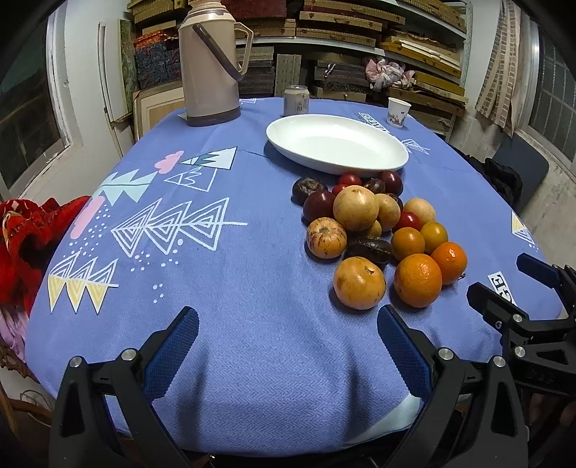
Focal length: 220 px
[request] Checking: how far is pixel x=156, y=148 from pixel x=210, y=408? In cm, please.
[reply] roughly 50.1 centimetres
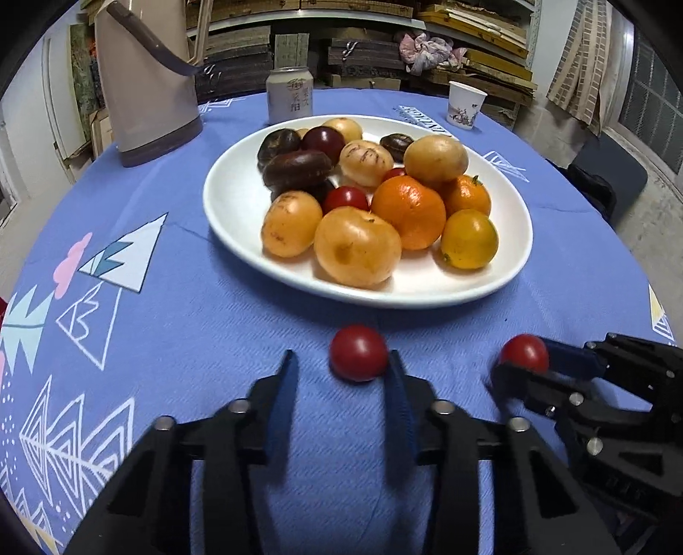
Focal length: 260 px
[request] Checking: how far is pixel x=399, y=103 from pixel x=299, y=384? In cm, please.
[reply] roughly 55.2 centimetres
